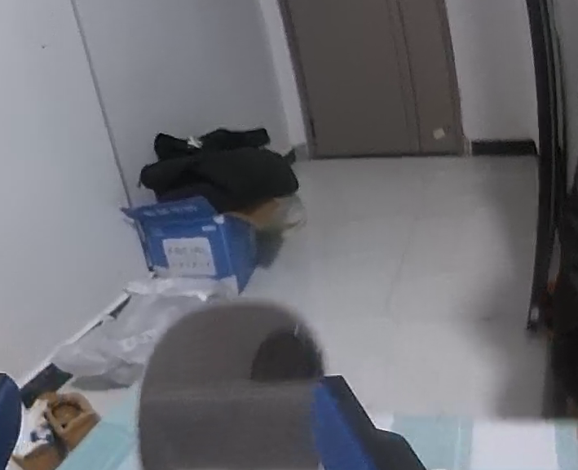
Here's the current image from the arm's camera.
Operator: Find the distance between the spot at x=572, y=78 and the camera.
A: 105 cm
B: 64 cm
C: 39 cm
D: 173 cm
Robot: A
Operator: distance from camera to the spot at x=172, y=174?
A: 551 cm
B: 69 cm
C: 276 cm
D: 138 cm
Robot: D
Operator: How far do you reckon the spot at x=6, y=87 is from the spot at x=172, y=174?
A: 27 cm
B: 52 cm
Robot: B
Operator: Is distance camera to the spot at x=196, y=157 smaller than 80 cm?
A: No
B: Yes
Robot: A
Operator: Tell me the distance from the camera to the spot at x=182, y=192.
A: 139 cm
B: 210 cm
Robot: A
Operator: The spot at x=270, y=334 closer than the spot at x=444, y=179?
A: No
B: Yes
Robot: B
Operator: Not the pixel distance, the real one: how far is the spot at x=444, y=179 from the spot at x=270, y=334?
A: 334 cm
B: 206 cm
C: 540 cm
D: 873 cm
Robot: B
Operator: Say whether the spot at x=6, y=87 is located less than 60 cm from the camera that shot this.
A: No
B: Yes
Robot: A
